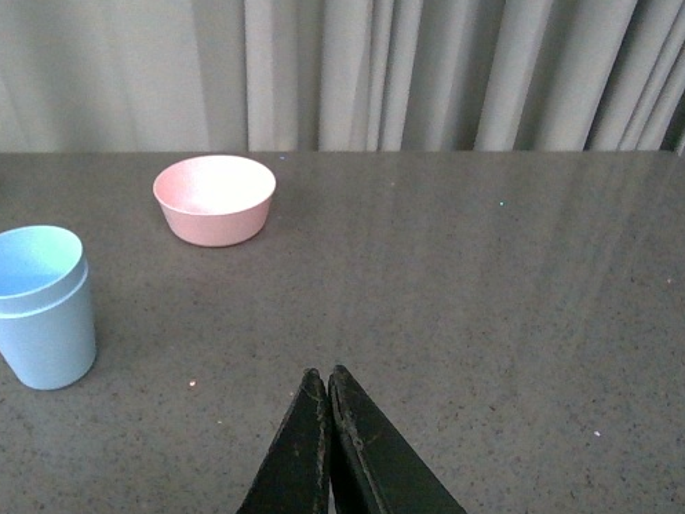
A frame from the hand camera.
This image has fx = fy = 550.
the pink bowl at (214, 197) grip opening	4.5 in
